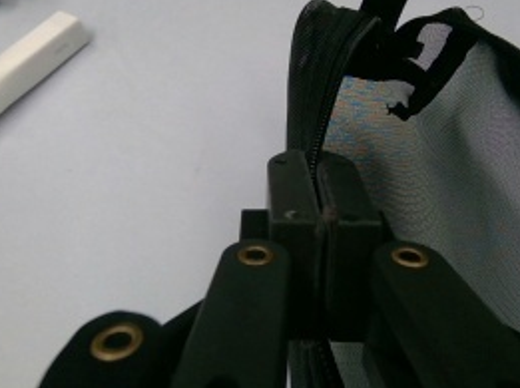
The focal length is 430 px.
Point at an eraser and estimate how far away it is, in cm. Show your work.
Position in the image: (16, 68)
Edge pixels: (5, 53), (33, 88)
Apparent size = sqrt((33 - 5)^2 + (88 - 53)^2) = 45 px
Real size ≈ 2.5 cm
Distance from the camera = focal length * real size / apparent size = 430 * 2.5 / 45 = 23.9 cm
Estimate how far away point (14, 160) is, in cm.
23.7
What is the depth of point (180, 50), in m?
0.279
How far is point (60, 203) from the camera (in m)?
0.221
